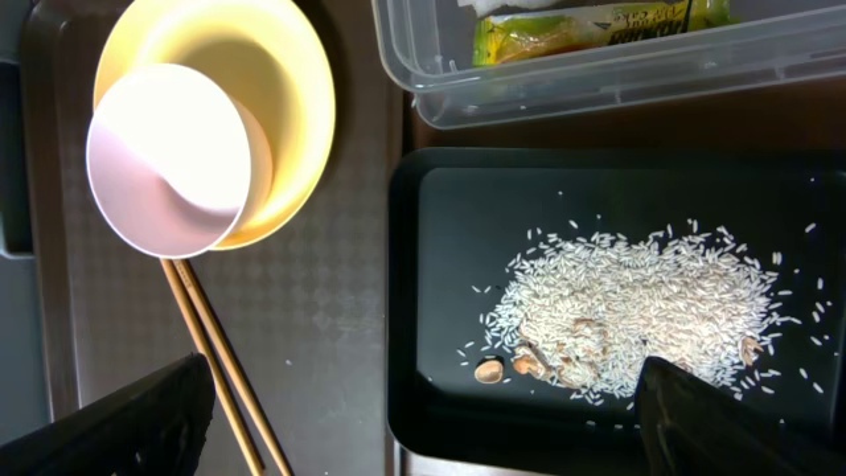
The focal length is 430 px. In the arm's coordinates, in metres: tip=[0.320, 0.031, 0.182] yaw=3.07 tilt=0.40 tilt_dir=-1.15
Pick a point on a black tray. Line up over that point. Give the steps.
Black tray: at (473, 196)
Going straight down, the gripper lands at: (477, 267)
Gap right in the picture ≈ -0.002 m
Gap up in the picture ≈ 0.047 m
Picture right, in the arm's axes = (cos(yaw), sin(yaw)) = (cos(3.07), sin(3.07)) = (-0.997, 0.072)
Picture up, in the arm's axes = (-sin(yaw), cos(yaw)) = (-0.072, -0.997)
Move = gap right × picture right + gap up × picture up = -0.002 × (-0.997, 0.072) + 0.047 × (-0.072, -0.997) = (-0.001, -0.047) m
Goal = tip + move = (0.320, 0.031) + (-0.001, -0.047) = (0.319, -0.016) m
Length of the move = √((-0.001)² + (-0.047)²) = 0.047 m
Already lined up (within 0.02 m)? 0.047 ≥ 0.02, so no
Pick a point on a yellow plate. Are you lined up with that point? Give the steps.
Yellow plate: at (245, 40)
Going straight down, the gripper lands at: (477, 267)
Gap right in the picture ≈ -0.159 m
Gap up in the picture ≈ 0.154 m
Picture right, in the arm's axes = (cos(yaw), sin(yaw)) = (cos(3.07), sin(3.07)) = (-0.997, 0.072)
Picture up, in the arm's axes = (-sin(yaw), cos(yaw)) = (-0.072, -0.997)
Move = gap right × picture right + gap up × picture up = -0.159 × (-0.997, 0.072) + 0.154 × (-0.072, -0.997) = (0.147, -0.165) m
Goal = tip + move = (0.320, 0.031) + (0.147, -0.165) = (0.467, -0.134) m
Length of the move = √(0.147² + (-0.165)²) = 0.221 m
Lined up (within 0.02 m)? 0.221 ≥ 0.02, so no
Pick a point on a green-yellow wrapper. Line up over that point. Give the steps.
Green-yellow wrapper: at (526, 35)
Going straight down, the gripper lands at: (477, 267)
Gap right in the picture ≈ 0.027 m
Gap up in the picture ≈ 0.136 m
Picture right, in the arm's axes = (cos(yaw), sin(yaw)) = (cos(3.07), sin(3.07)) = (-0.997, 0.072)
Picture up, in the arm's axes = (-sin(yaw), cos(yaw)) = (-0.072, -0.997)
Move = gap right × picture right + gap up × picture up = 0.027 × (-0.997, 0.072) + 0.136 × (-0.072, -0.997) = (-0.037, -0.134) m
Goal = tip + move = (0.320, 0.031) + (-0.037, -0.134) = (0.283, -0.103) m
Length of the move = √((-0.037)² + (-0.134)²) = 0.139 m
Already lined up (within 0.02 m)? 0.139 ≥ 0.02, so no
